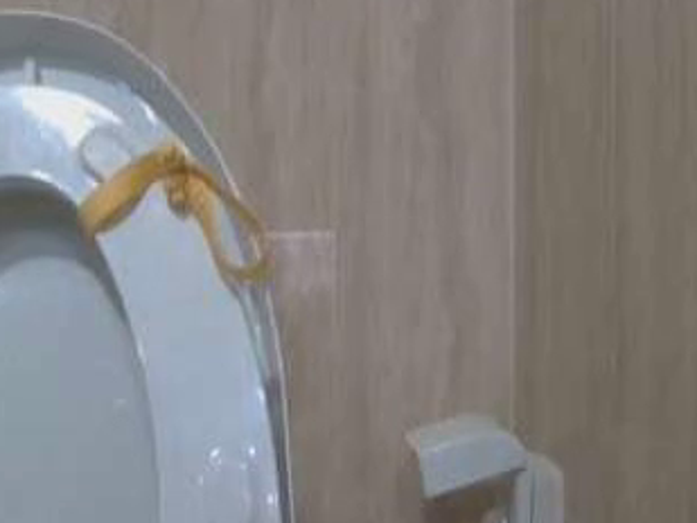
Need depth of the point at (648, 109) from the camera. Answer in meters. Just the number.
0.553
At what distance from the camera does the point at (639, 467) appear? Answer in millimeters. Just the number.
550
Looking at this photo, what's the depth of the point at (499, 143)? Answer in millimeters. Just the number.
846
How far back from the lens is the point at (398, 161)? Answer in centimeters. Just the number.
83.4
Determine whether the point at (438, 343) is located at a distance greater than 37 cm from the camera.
Yes.
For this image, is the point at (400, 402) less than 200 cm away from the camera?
Yes.
